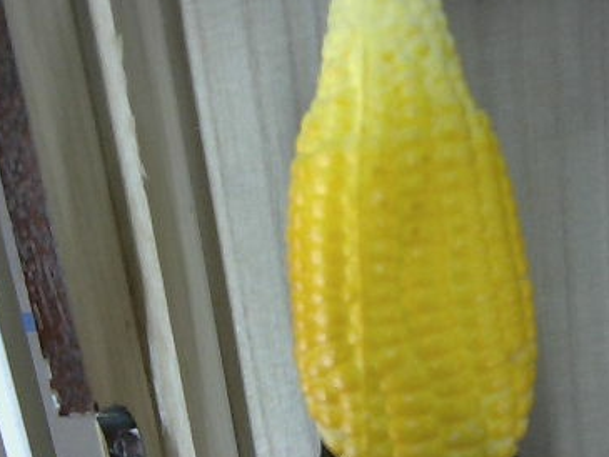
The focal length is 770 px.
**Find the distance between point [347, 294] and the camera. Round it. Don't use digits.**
thirteen centimetres

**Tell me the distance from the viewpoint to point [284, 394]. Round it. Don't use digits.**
twenty-three centimetres

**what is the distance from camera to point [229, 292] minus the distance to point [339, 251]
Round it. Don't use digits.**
nine centimetres

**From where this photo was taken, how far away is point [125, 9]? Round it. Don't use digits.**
eighteen centimetres

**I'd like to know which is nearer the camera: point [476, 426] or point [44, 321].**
point [476, 426]

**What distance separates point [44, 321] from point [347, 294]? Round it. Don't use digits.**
seven centimetres

